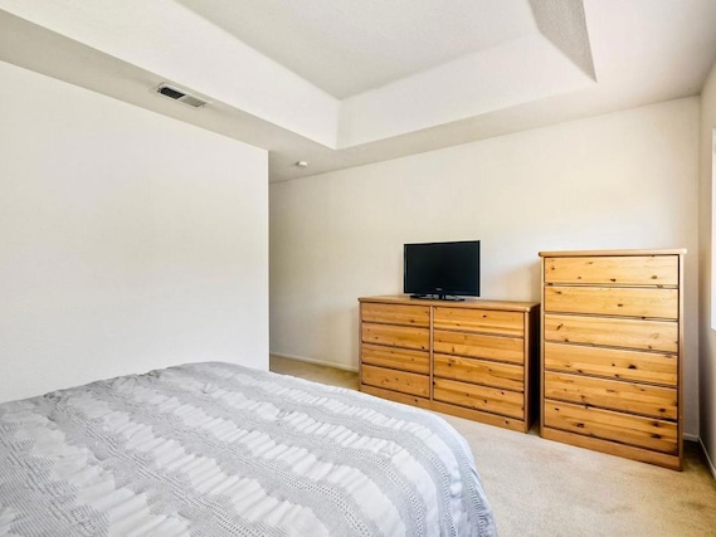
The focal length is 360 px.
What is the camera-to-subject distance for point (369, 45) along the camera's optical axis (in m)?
2.67

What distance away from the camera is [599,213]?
2.89m

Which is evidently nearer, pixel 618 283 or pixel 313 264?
pixel 618 283

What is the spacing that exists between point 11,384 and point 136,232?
1.20m

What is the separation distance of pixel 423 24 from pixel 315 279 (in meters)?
3.13

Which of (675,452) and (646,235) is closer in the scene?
(675,452)

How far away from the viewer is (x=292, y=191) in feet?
16.6

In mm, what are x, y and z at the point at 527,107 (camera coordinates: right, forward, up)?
(1300, 2737, 1228)

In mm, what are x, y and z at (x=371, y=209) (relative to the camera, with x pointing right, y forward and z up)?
(169, 4259, 691)

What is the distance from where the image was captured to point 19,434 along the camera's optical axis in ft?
4.29

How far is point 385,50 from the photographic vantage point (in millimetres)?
2726

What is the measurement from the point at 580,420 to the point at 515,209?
5.89 feet

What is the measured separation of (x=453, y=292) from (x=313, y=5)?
7.96ft

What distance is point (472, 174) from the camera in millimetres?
3534

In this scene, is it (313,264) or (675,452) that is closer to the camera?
(675,452)

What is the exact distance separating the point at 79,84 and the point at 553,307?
3642 millimetres

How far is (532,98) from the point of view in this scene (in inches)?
103

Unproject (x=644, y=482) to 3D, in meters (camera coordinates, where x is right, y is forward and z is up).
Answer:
(1.68, 2.08, -1.25)

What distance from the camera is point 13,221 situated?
227 cm

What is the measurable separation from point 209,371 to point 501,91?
2.80 m

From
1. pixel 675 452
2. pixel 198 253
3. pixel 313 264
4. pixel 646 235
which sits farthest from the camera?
pixel 313 264

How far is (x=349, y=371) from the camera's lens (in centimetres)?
441

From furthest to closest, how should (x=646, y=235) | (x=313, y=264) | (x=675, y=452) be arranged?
(x=313, y=264) > (x=646, y=235) > (x=675, y=452)
